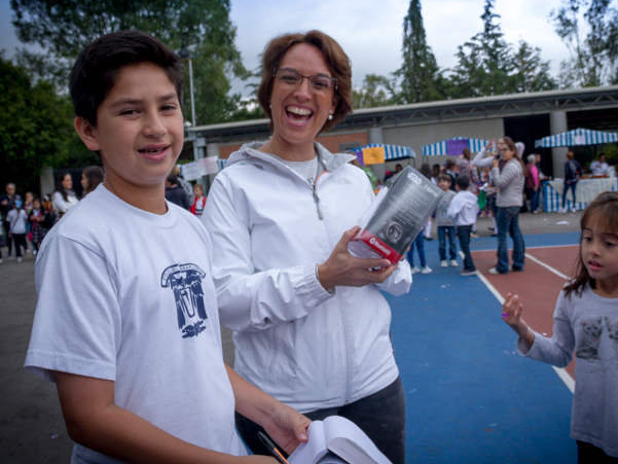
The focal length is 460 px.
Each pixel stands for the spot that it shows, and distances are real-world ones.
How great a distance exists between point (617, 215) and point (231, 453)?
206cm

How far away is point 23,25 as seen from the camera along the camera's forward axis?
33.3m

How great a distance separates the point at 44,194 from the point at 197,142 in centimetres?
1184

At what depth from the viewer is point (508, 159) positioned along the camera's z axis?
26.0 ft

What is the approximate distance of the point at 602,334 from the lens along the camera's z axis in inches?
83.9

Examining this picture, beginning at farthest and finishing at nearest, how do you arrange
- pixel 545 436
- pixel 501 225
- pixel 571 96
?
pixel 571 96
pixel 501 225
pixel 545 436

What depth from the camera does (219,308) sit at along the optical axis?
1.61 metres

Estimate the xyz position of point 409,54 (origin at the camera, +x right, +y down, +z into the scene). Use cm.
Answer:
(995, -1752, 4387)

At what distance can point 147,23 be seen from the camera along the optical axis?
33.2 meters

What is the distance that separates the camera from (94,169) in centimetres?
674

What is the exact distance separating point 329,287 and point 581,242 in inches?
64.8

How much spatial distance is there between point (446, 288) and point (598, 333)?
16.6 ft

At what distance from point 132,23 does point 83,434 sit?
36.5m

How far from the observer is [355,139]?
23677 millimetres

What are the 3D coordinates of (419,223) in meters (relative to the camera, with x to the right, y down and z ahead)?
(0.36, -0.03, 1.47)

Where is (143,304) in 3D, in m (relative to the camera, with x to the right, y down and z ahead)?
(-0.40, 0.17, 1.15)

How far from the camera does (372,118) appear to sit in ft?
76.5

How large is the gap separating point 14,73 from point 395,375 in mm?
35372

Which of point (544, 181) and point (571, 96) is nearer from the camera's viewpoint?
point (544, 181)

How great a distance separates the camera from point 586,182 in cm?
1498

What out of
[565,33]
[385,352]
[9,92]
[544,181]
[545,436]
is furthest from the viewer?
[565,33]

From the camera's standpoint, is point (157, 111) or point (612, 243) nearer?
point (157, 111)

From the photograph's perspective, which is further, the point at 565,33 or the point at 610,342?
the point at 565,33
